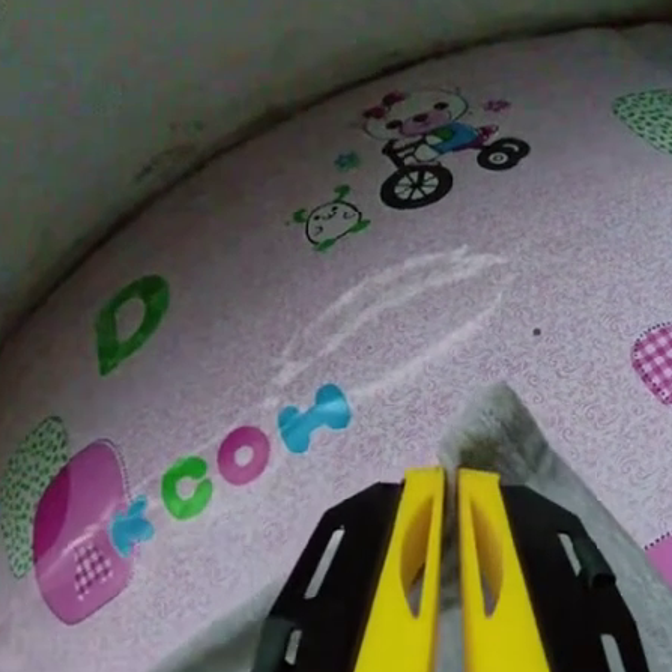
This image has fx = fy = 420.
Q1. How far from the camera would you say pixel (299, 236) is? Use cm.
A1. approx. 43.7 cm

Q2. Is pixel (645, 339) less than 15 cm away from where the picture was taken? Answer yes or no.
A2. no

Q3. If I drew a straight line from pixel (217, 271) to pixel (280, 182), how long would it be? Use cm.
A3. approx. 12.7 cm

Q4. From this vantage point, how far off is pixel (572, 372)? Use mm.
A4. approx. 280 mm

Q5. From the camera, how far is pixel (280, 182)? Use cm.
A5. approx. 49.5 cm

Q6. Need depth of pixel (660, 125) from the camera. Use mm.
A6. approx. 385 mm

